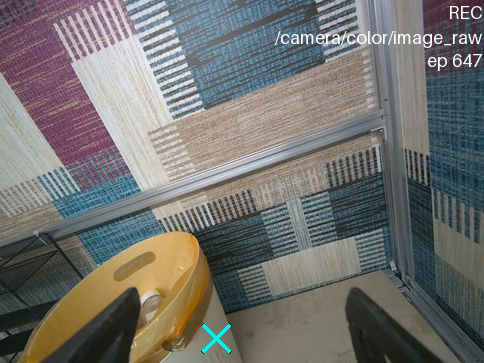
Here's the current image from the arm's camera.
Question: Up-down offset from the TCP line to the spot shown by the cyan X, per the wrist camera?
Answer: 28.5 centimeters down

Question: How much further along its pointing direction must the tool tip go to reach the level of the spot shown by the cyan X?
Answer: 14.2 centimeters

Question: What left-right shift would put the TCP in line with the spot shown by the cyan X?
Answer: 4.2 centimeters left

